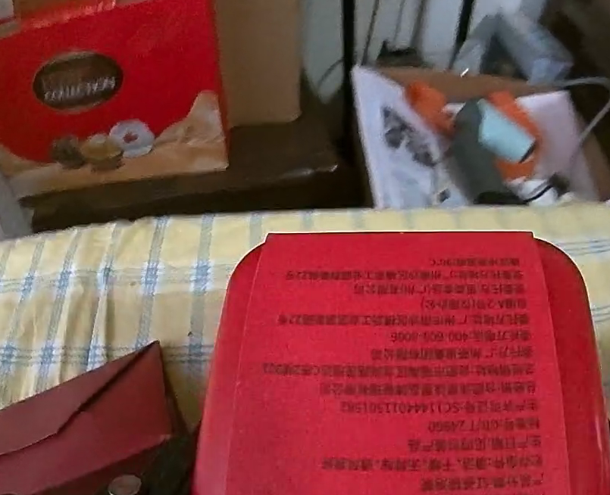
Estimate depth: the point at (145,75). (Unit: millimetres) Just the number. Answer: 473
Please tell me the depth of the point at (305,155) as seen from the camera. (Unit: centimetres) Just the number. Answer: 60.2
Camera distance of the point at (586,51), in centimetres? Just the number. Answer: 64.4
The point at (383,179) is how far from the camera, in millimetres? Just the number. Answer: 492
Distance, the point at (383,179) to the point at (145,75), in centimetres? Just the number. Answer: 28.9
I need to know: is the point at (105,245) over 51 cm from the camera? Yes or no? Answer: no
